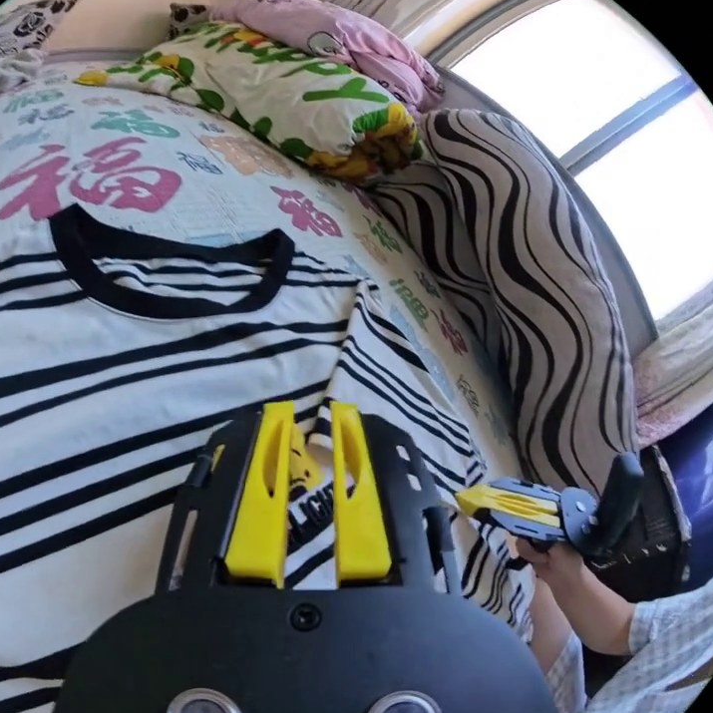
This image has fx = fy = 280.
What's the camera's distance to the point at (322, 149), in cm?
64.7 centimetres or so.
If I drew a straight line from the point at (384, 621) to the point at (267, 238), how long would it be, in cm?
It comes to 34.0 centimetres.
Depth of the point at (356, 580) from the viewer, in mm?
Close to 55 millimetres.
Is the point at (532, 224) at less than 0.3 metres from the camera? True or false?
false
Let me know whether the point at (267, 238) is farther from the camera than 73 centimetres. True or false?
false
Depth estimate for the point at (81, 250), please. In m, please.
That's 0.140 metres.
